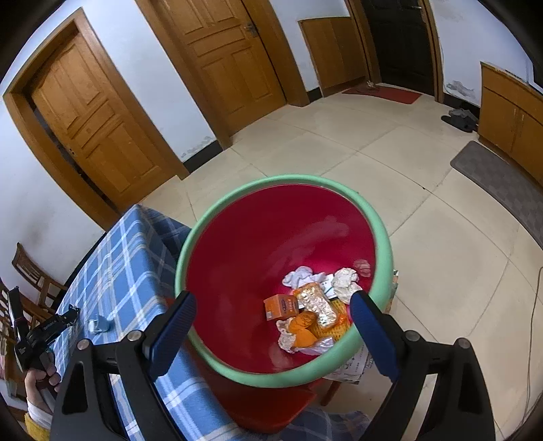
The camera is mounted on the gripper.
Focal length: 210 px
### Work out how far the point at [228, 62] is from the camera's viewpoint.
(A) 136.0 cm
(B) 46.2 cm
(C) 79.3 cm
A

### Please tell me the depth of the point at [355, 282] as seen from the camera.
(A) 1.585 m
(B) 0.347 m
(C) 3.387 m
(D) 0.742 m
B

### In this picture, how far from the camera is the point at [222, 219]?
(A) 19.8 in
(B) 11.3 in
B

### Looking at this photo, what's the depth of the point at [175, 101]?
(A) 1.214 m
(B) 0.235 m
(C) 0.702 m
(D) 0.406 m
A

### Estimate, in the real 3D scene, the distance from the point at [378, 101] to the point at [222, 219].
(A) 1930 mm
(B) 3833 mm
A

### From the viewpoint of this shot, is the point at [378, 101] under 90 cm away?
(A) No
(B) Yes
A

